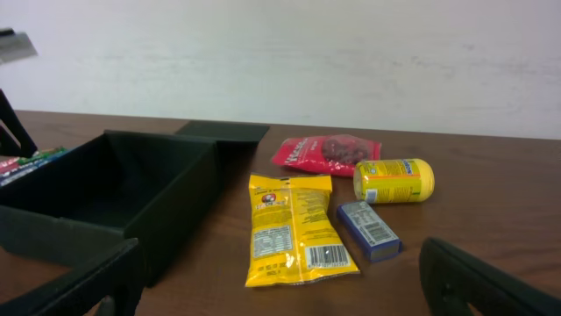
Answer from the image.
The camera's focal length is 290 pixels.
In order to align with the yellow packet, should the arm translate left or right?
I'm going with right.

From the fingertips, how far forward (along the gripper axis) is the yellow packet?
Close to 14.8 cm.

